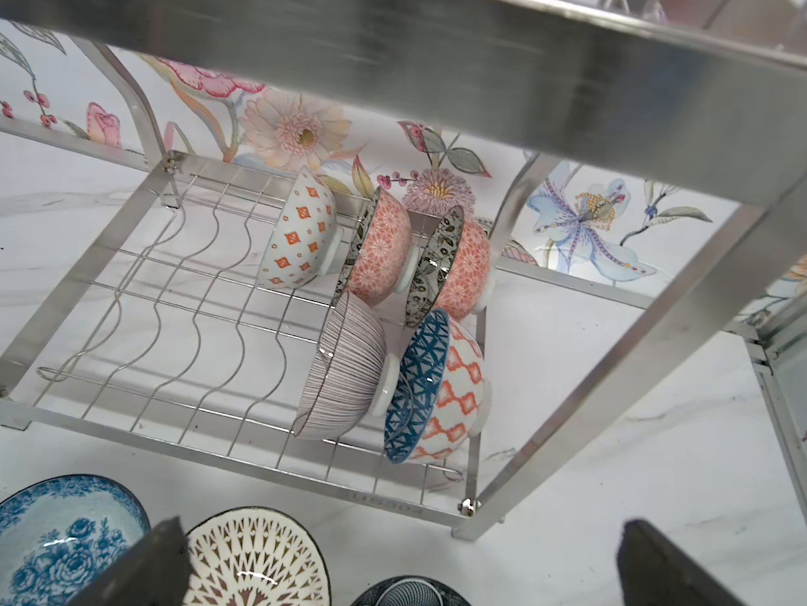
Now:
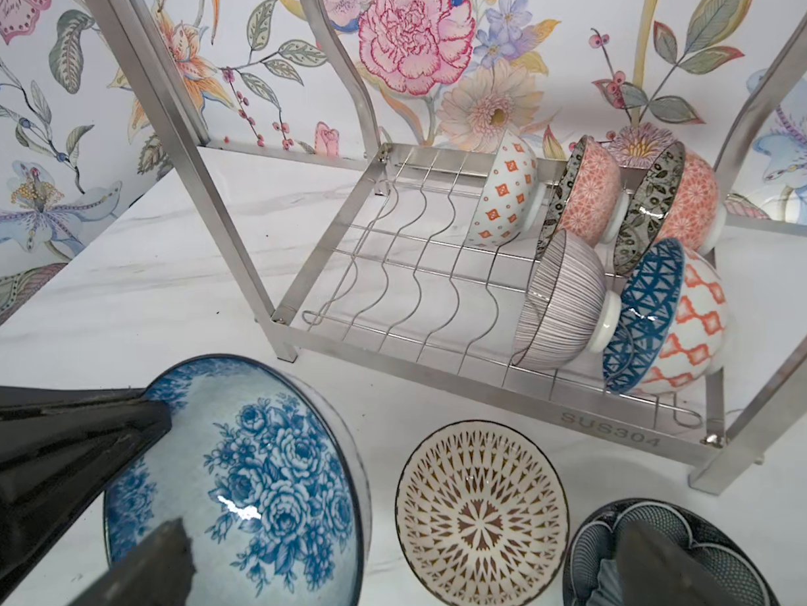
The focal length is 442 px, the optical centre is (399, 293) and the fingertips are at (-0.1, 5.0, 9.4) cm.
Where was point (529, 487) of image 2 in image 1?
[300, 570]
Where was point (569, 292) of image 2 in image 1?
[343, 371]
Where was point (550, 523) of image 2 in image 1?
out of view
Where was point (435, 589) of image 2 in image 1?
out of view
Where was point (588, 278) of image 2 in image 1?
[363, 354]
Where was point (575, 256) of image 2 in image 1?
[352, 330]
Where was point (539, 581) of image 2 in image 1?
out of view
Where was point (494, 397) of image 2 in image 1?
[270, 473]
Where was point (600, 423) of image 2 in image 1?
[372, 497]
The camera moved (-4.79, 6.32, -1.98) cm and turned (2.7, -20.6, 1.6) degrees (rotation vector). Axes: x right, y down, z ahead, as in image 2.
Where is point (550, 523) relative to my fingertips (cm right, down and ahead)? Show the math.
In image 1: out of view, so can't triangulate
Depth ~ 29.7 cm
Right of the camera ~ 10.2 cm
Down from the camera ~ 14.5 cm
Offset = (right, down, depth) - fingertips = (10.2, 14.5, 29.7) - (-0.1, 5.0, 9.4) = (10.3, 9.5, 20.3) cm
Would the fingertips close on that exact spot? no
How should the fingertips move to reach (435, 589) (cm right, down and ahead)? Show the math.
In image 1: out of view, so can't triangulate
Depth ~ 27.2 cm
Right of the camera ~ 2.2 cm
Down from the camera ~ 17.1 cm
Offset = (right, down, depth) - fingertips = (2.2, 17.1, 27.2) - (-0.1, 5.0, 9.4) = (2.3, 12.1, 17.8) cm
Would the fingertips close on that exact spot? no
